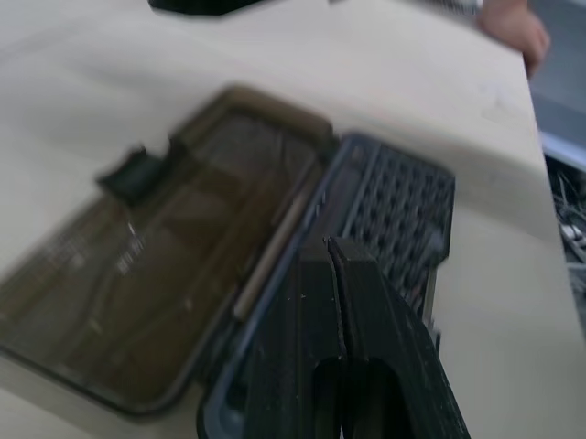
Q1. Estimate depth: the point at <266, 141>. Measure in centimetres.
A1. 22 cm

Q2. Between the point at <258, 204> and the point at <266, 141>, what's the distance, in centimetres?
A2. 5 cm

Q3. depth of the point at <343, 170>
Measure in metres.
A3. 0.21 m

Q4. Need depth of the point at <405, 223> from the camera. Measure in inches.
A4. 7 in

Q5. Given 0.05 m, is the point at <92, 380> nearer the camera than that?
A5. No

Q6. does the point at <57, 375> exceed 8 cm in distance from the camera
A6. Yes

